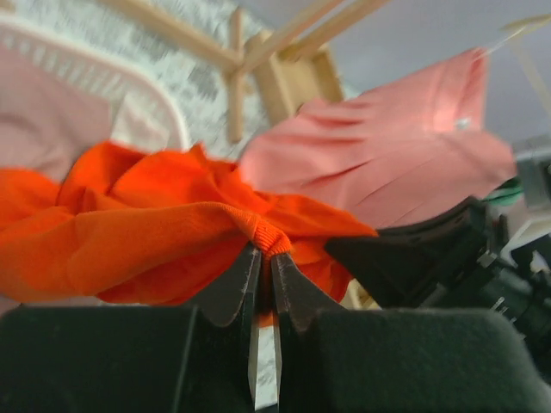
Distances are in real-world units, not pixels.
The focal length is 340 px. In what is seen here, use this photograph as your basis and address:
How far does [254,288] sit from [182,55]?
0.520 metres

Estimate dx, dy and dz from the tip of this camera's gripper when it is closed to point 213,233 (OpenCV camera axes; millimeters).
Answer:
(-24, -7, 7)

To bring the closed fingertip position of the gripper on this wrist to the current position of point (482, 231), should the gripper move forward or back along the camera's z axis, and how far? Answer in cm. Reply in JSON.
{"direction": "forward", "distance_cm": 6.6}

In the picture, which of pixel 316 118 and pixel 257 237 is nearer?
pixel 257 237

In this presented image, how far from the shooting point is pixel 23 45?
29.8cm

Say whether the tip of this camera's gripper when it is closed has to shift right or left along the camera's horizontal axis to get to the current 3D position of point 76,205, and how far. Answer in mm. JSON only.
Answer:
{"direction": "left", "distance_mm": 157}

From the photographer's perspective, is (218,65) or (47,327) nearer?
(47,327)

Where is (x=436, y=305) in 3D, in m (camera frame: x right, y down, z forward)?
(0.119, 0.068, 0.238)

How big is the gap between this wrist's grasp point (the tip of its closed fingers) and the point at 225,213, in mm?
24

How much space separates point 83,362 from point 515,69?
3.282ft

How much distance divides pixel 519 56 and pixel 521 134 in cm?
18.4

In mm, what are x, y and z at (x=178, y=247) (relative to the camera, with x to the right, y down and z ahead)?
(-43, 18, 162)

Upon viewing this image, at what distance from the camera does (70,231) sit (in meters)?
0.197

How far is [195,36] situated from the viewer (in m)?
0.501

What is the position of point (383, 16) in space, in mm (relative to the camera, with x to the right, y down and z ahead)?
(257, -432, 748)

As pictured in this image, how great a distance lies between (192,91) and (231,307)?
0.503 meters

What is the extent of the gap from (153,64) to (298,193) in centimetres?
29.3

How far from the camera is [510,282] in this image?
0.727ft

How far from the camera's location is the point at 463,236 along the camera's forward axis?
22.0 centimetres

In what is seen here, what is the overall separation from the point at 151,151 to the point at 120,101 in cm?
6.3

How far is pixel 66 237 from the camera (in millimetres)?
196

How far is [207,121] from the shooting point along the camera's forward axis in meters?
0.532

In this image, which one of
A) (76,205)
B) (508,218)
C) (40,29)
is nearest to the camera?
(508,218)

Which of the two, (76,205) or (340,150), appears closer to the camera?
(76,205)

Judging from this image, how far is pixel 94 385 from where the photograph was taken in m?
0.029

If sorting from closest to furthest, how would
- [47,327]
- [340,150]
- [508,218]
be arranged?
[47,327], [508,218], [340,150]

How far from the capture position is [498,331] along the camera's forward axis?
0.032 meters
